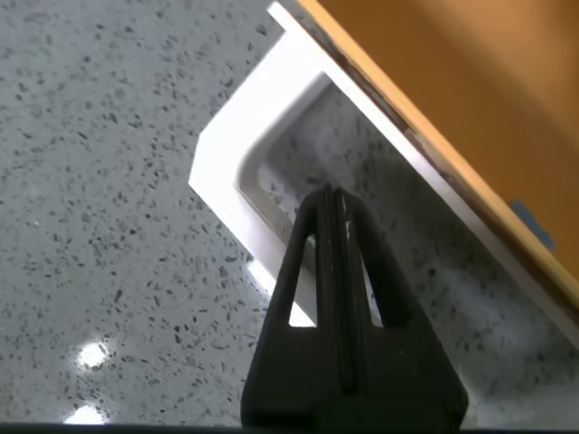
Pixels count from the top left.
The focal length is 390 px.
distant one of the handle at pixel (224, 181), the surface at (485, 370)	the surface at (485, 370)
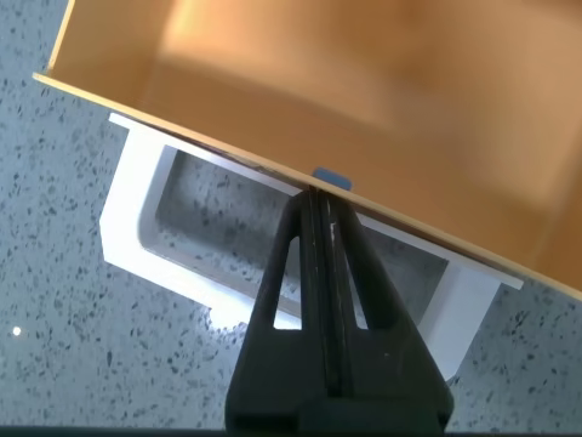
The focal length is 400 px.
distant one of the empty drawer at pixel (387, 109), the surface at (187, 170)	the surface at (187, 170)
